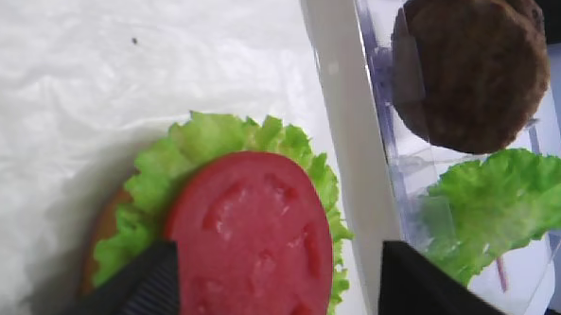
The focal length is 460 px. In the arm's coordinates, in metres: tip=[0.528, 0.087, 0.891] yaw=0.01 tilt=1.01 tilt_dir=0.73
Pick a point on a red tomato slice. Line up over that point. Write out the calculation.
Red tomato slice: at (254, 273)
Where the gripper would land: (197, 273)
Gap right in the image ~ 0.024 m
Gap up in the image ~ 0.000 m
Image right, in the arm's axes = (cos(yaw), sin(yaw)) = (cos(0.01), sin(0.01)) = (1.000, 0.010)
Image up, in the arm's axes = (-sin(yaw), cos(yaw)) = (-0.010, 1.000)
Move = gap right * image right + gap up * image up = 0.024 * (1.000, 0.010) + 0.000 * (-0.010, 1.000) = (0.024, 0.000) m
Goal = tip + move = (0.528, 0.087) + (0.024, 0.000) = (0.552, 0.087) m
Distance to move = sqrt(0.024**2 + 0.000**2) = 0.024 m
Lined up already (within 0.02 m)? 0.024 >= 0.02, so no
